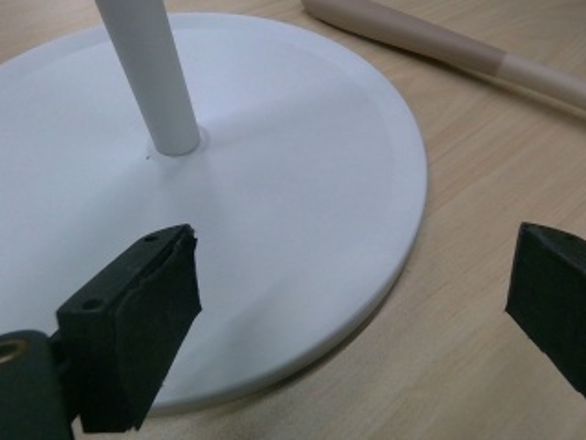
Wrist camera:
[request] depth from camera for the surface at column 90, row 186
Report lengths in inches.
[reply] 6.3 in.
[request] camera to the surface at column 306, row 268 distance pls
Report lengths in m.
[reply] 0.136 m.
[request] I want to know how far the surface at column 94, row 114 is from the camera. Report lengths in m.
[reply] 0.184 m.
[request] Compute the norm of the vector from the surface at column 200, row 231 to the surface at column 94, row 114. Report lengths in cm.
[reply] 8.5 cm.
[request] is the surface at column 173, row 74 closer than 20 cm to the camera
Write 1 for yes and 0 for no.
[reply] 1
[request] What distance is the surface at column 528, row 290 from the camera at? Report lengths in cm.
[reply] 8.7 cm.
